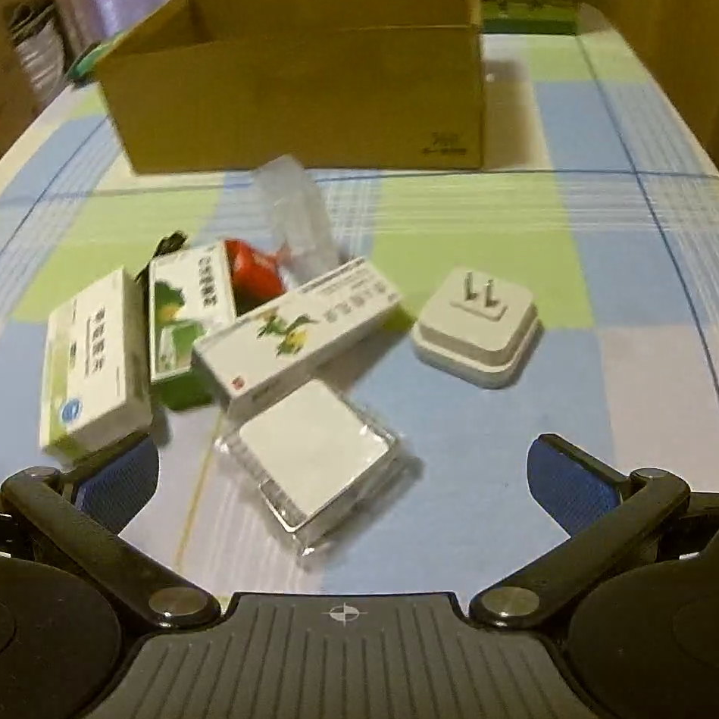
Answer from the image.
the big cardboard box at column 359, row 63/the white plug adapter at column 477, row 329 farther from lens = the big cardboard box
